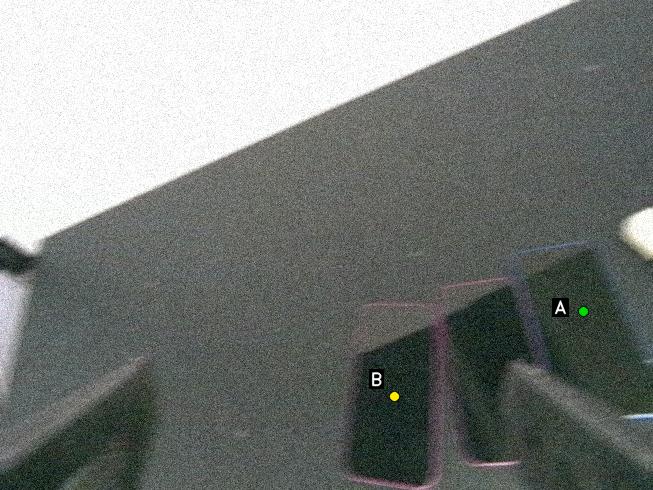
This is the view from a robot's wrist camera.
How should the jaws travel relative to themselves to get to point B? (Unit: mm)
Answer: 52 mm right, 183 mm down and 175 mm forward.
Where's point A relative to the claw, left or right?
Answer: Right.
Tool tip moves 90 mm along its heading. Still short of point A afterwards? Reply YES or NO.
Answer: YES.
